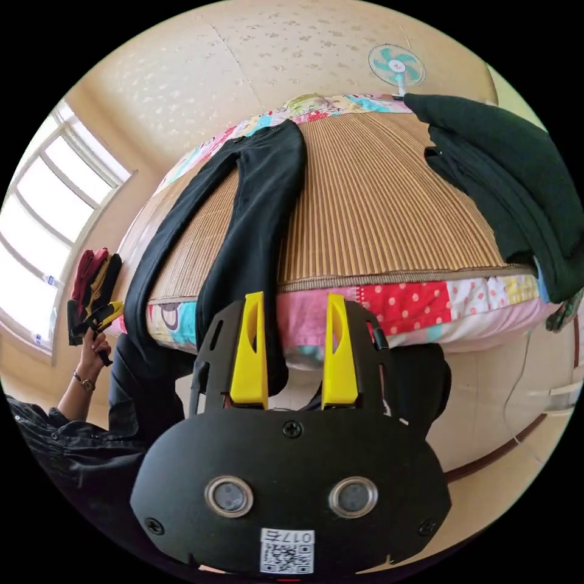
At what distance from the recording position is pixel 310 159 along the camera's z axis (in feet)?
0.993

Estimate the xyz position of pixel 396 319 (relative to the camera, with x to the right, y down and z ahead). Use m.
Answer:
(0.112, 0.023, 0.159)

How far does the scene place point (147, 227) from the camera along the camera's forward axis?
564 mm

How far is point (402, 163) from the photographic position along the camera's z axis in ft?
0.748

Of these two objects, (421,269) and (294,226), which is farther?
(294,226)

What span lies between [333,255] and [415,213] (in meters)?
0.143

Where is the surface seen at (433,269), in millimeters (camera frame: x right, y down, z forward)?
(161, -32, 151)

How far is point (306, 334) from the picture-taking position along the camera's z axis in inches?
6.94

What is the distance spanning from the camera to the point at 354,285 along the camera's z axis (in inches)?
6.88

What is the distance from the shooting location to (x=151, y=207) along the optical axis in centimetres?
71.0

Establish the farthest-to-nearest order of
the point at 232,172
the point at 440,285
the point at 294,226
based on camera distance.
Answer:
the point at 232,172, the point at 294,226, the point at 440,285

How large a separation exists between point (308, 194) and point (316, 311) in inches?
7.74

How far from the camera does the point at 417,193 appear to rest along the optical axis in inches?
7.60

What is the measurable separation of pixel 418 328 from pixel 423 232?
0.399 ft

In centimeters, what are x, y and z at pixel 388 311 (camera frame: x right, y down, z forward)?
(10.2, 1.5, 16.1)

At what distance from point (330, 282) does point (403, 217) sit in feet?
0.467

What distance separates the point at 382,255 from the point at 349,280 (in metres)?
0.052

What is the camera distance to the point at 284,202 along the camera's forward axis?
23.1cm

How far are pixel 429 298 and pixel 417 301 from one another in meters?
0.017

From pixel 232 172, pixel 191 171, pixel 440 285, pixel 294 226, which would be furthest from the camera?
pixel 191 171

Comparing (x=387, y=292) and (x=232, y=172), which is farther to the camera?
(x=232, y=172)

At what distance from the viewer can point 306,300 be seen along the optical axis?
0.183 metres

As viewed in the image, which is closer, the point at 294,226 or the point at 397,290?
the point at 397,290
